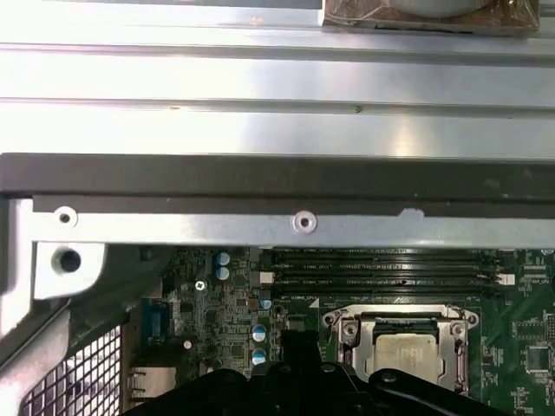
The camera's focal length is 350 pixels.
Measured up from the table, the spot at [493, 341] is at 1in.
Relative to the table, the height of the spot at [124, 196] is 7in.
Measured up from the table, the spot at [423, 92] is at 0in.
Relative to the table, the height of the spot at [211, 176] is 7in.
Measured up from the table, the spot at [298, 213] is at 7in.
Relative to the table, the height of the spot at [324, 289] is 1in.
